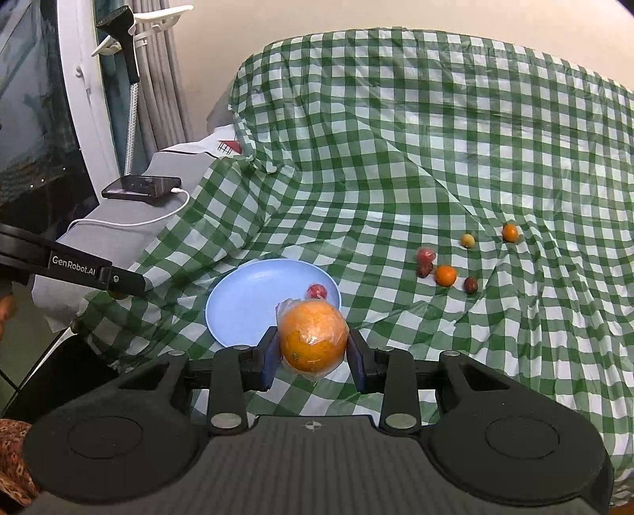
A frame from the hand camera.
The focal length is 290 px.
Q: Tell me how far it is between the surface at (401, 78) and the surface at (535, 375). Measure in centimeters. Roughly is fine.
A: 68 cm
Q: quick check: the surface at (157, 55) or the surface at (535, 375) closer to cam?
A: the surface at (535, 375)
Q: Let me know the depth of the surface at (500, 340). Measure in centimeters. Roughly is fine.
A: 35 cm
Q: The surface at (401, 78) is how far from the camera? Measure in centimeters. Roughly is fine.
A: 60 cm
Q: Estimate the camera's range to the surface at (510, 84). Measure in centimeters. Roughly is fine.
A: 51 cm
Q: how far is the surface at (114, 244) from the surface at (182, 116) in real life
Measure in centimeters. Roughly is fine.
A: 88 cm
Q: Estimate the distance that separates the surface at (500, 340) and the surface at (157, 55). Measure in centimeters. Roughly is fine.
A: 128 cm
